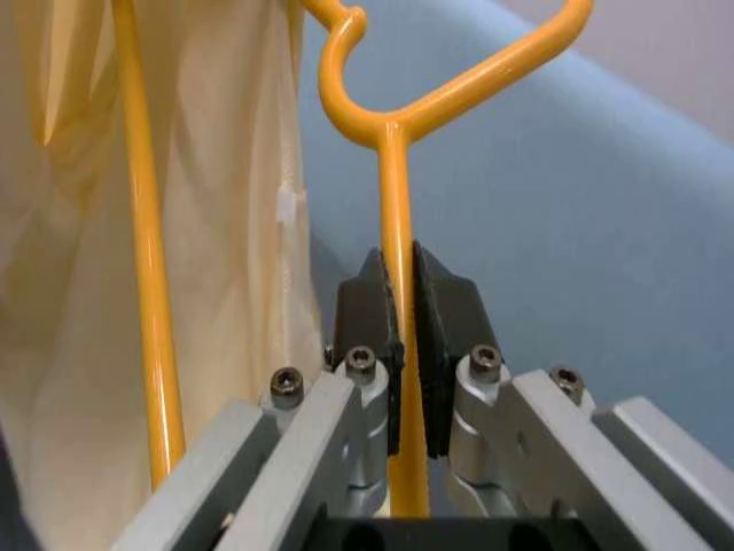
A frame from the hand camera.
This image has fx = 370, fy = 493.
The point at [468, 299] — depth, in millimeters? A rough figure will do. Write numbers in words. Answer: one hundred nine millimetres
Looking at this photo, is the point at [429, 106] or the point at [493, 231] farther from where the picture was taken? Answer: the point at [493, 231]
Give me the range from the camera to the point at [507, 203]. In millimeters, please. A rough figure will do. Write numbers in words. Answer: five hundred seventeen millimetres
Depth to the point at [547, 357], please. In millimeters, please. A rough figure will do. Write numbers in words. Answer: five hundred twenty-five millimetres
delta depth the point at [688, 46] vs the point at [560, 459], in millimeters? A rough figure will do. Write numbers in words. Answer: four hundred thirteen millimetres
